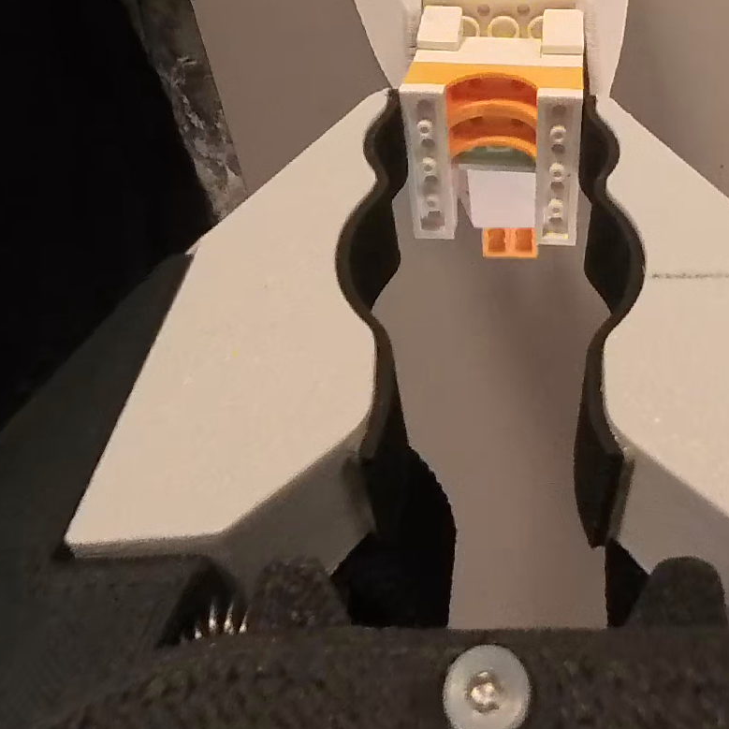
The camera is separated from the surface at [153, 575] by 7.1 cm.
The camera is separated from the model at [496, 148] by 13.7 cm.
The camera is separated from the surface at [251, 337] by 8.8 cm.
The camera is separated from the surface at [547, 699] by 5.6 cm.
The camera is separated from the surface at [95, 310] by 38.4 cm.
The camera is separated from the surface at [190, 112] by 41.7 cm.
